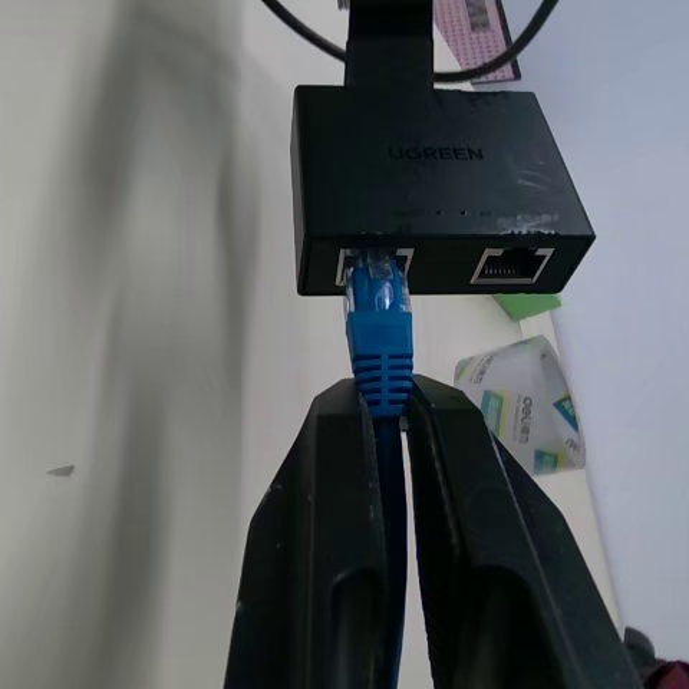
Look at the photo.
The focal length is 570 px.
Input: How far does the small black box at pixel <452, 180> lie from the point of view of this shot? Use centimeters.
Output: 10.8
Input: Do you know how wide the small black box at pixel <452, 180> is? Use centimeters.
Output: 5.4
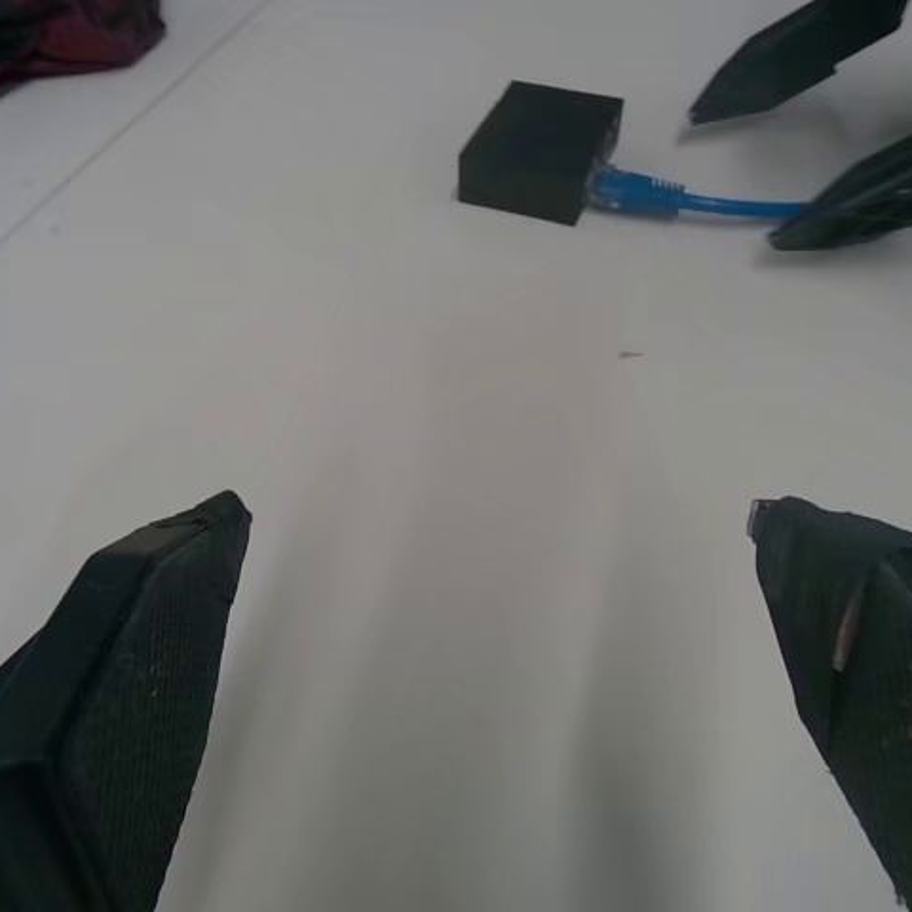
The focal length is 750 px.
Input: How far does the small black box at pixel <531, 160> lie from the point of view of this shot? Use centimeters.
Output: 25.1
